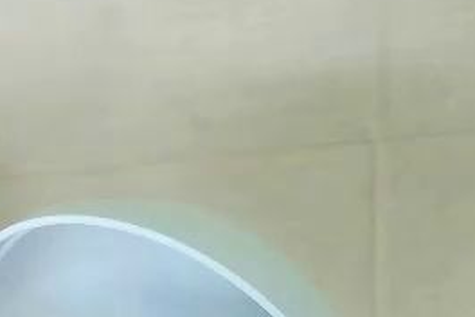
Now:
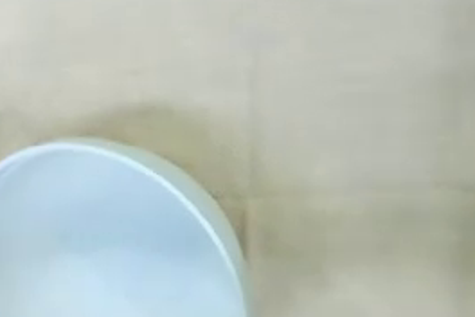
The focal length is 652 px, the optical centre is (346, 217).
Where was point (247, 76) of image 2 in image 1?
[376, 26]
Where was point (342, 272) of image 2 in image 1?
[464, 207]
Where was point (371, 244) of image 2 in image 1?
out of view
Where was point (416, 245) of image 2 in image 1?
out of view
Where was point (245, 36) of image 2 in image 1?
out of view
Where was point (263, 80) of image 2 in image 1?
[391, 29]
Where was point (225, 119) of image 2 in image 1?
[355, 67]
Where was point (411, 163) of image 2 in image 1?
out of view
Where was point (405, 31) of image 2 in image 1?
out of view
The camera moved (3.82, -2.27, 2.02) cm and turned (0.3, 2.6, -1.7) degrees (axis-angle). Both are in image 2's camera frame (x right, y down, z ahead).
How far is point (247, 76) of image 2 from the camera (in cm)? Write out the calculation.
Same point in image 1: (376, 26)
Lens distortion: small
With the camera's turn undone = (376, 26) rotated by (-0.3, -2.6, 1.7) degrees = (352, 30)
Shift in x = 352 - 247 = 105 px
Pixels from centre = 352 - 346 = 6 px
Depth = (focal length * move right - pixels from centre * move ahead) / shift = (652 * 3.82 - 6 * 2.02) / 105 = (2490.64 - 12.12) / 105 = 2478.52 / 105 = 23.6 cm
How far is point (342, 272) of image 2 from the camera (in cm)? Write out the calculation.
Same point in image 1: (464, 207)
Lens distortion: small
With the camera's turn undone = (464, 207) rotated by (-0.3, -2.6, 1.7) degrees = (434, 214)
Shift in x = 434 - 342 = 92 px
Pixels from centre = 434 - 346 = 88 px
Depth = (focal length * move right - pixels from centre * move ahead) / shift = (652 * 3.82 - 88 * 2.02) / 92 = (2490.64 - 177.76) / 92 = 2312.88 / 92 = 25.1 cm
